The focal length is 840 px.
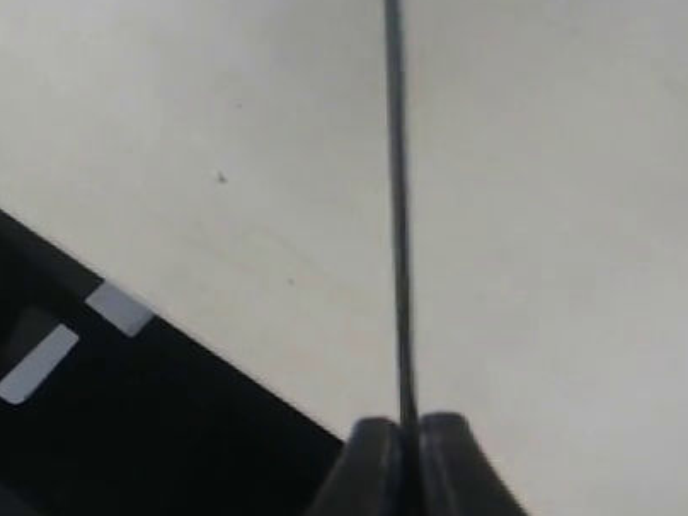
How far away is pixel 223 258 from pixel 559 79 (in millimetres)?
111

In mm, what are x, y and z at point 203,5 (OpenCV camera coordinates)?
(-40, -72, 244)

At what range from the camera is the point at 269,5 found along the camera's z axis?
238mm

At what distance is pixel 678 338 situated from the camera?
0.729 feet

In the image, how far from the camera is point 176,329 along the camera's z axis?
0.27 m

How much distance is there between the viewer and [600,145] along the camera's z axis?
21.9 cm

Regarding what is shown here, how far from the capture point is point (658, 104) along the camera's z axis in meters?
0.21

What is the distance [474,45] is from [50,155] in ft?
0.44

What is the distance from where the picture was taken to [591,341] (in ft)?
0.75

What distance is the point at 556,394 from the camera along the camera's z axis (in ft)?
0.77

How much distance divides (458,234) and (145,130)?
9.9 centimetres

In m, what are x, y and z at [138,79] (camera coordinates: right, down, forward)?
(-0.060, -0.053, 0.254)

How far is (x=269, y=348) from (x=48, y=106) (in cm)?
10.0

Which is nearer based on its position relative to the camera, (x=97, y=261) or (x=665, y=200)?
(x=665, y=200)

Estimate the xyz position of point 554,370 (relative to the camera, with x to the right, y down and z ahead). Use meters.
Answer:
(0.059, 0.032, 0.234)

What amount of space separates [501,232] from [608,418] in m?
0.06

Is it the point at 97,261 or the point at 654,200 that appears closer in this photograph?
the point at 654,200

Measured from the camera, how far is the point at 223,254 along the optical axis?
25.7 cm

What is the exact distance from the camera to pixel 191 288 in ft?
0.86
